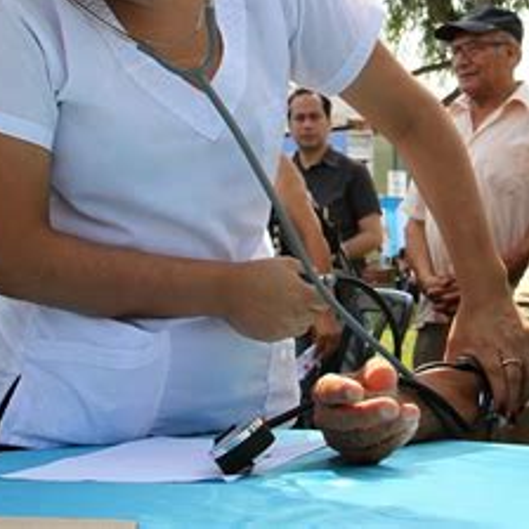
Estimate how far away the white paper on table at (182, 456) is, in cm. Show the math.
Edges: (7, 473), (308, 454)
Actual span ≈ 25.5 cm
Span in the image = √((308 − 7)² + (473 − 454)²) = 302 px
Focal length ≈ 1520 px
Depth = focal length × actual span / span in the image = 1520 × 25.5 / 302 = 128.3 cm
